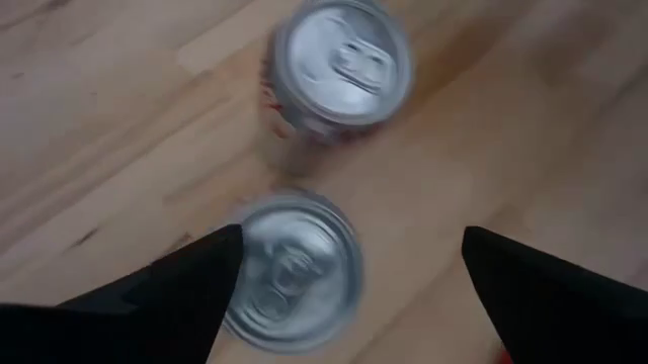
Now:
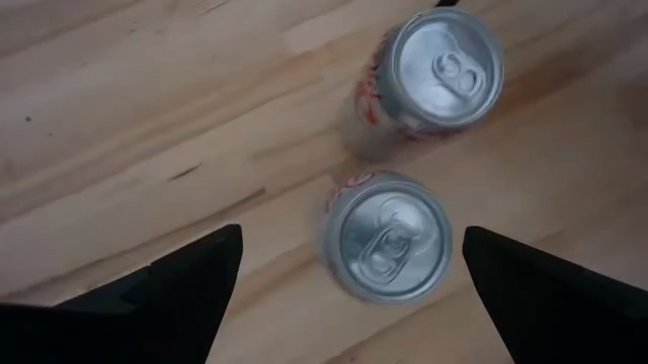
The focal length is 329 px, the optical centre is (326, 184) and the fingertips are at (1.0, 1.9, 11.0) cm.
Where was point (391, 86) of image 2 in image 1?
[287, 92]
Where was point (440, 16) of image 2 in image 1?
[327, 2]
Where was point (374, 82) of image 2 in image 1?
[269, 91]
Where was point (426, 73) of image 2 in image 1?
[325, 69]
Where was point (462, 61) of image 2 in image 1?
[361, 48]
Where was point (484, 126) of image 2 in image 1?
[408, 116]
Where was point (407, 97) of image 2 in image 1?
[307, 101]
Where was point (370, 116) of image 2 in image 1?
[277, 130]
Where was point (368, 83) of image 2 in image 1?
[264, 93]
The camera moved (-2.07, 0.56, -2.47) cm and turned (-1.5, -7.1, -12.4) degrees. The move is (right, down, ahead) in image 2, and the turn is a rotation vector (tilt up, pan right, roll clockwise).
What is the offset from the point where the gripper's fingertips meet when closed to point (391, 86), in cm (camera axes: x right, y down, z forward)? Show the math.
Match in image 1: (287, 92)
Lens distortion: small
Corrected for the turn = (287, 92) rotated by (1.5, 7.1, 12.4) degrees = (349, 81)
Disparity in x = 349 − 391 = -42 px
Pixels from centre = 349 − 326 = 23 px
Depth = (focal length × move right − pixels from centre × move ahead) / disparity = (329 × (-2.07) − 23 × (-2.47)) / (-42) = (-681.03 − (-56.81)) / (-42) = -624.22 / (-42) = 14.9 cm
Right of the camera = (x − centre x) × depth / focal length = (391 − 326) × 14.9 / 329 = 2.9 cm
Down from the camera = (y − centre y) × depth / focal length = (86 − 184) × 14.9 / 329 = -4.4 cm
Offset = (right, down, depth) − fingertips = (2.9, -4.4, 14.9) − (1.0, 1.9, 11.0) = (1.9, -6.3, 3.9) cm
Between the fingers? no
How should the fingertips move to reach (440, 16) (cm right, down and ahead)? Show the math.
Match in image 1: (327, 2)
Lens distortion: small
Corrected for the turn = (327, 2) rotated by (1.5, 7.1, 12.4) degrees = (409, -3)
Disparity in x = 409 − 440 = -31 px
Pixels from centre = 409 − 326 = 83 px
Depth = (focal length × move right − pixels from centre × move ahead) / disparity = (329 × (-2.07) − 83 × (-2.47)) / (-31) = (-681.03 − (-205.01)) / (-31) = -476.02 / (-31) = 15.4 cm
Right of the camera ≈ 5.4 cm
Down from the camera ≈ -8.0 cm
Offset = (right, down, depth) − fingertips = (5.4, -8.0, 15.4) − (1.0, 1.9, 11.0) = (4.4, -9.9, 4.4) cm
Between the fingers? no
